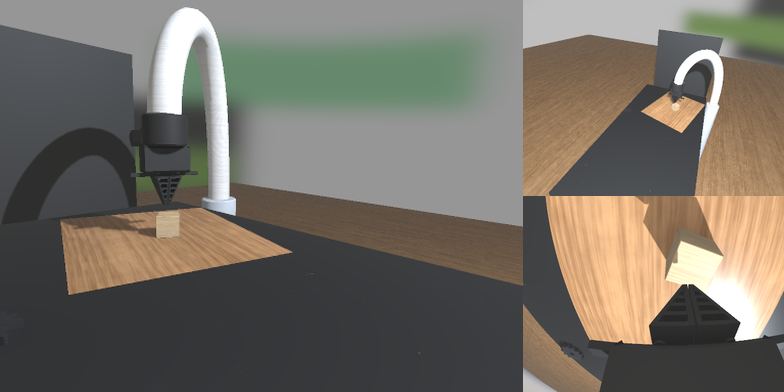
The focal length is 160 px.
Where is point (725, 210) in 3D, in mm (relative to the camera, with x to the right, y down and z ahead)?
(67, -79, 131)

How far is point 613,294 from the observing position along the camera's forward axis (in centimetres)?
21.0

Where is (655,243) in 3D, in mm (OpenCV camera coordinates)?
(1, -51, 161)

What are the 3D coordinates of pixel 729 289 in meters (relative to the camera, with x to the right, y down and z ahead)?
(0.094, -0.004, 0.187)

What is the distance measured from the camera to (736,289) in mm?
186

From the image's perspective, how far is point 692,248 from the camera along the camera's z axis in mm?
121

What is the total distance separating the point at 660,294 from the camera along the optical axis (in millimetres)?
202

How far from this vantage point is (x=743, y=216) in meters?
0.13

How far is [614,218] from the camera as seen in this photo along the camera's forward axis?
148mm

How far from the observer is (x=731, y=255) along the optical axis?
16.0 centimetres

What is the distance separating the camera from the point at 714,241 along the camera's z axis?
0.500 feet

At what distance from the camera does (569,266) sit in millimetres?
190
